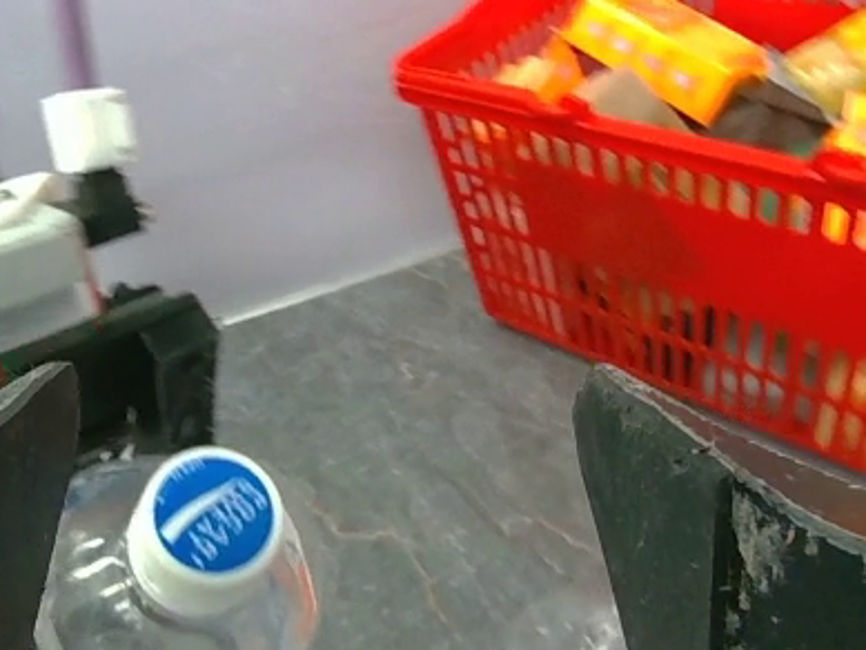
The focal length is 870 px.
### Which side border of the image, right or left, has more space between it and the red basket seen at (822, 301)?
Left.

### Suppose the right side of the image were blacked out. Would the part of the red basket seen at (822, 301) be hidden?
Yes.

